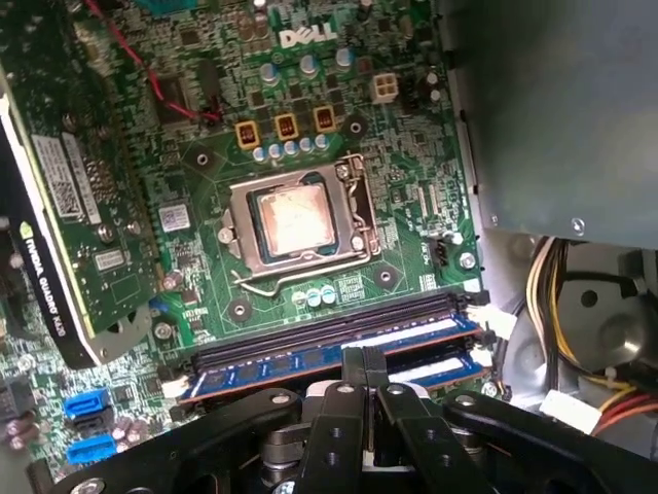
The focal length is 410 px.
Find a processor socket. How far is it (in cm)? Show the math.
Position in the image: (304, 220)
Edge pixels: (228, 246), (373, 210)
Size in pixels = √((373 - 228)² + (246 - 210)²) = 149 px
Real size ≈ 7.3 cm
Depth = focal length · real size / size in pixels = 410 · 7.3 / 149 = 20.1 cm
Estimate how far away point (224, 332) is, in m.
0.20
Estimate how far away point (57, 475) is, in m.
0.20
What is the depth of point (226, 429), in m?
0.10
